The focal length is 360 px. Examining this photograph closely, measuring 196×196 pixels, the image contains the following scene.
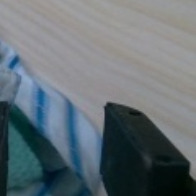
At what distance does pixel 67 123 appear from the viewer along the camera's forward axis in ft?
0.393

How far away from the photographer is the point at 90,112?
0.485 ft

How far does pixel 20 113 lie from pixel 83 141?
0.110 feet

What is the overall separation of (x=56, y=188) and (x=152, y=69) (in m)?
0.069

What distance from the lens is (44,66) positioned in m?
0.156

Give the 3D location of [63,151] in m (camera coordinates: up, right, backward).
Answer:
(-0.018, -0.012, -0.121)

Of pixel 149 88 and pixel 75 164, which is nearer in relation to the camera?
pixel 75 164

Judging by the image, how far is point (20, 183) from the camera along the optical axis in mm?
122

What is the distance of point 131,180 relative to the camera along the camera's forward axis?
83mm

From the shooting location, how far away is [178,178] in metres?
0.075

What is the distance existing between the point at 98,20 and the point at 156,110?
0.052 m

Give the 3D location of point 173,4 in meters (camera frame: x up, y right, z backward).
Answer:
(0.045, 0.035, -0.183)

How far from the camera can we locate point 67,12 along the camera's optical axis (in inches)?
6.84

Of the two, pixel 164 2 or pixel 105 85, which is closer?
pixel 105 85

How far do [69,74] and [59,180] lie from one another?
0.161 feet

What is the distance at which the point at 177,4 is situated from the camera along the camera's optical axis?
18.4 centimetres

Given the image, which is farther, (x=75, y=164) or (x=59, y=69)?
(x=59, y=69)

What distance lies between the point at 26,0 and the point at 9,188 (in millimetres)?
97

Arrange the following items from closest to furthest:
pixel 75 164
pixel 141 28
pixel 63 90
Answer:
pixel 75 164
pixel 63 90
pixel 141 28

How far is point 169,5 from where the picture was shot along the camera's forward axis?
0.599 ft

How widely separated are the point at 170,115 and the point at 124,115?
60mm

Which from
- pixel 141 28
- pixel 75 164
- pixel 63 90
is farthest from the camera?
pixel 141 28

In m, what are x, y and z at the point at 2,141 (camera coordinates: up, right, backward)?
(-0.010, -0.021, -0.077)
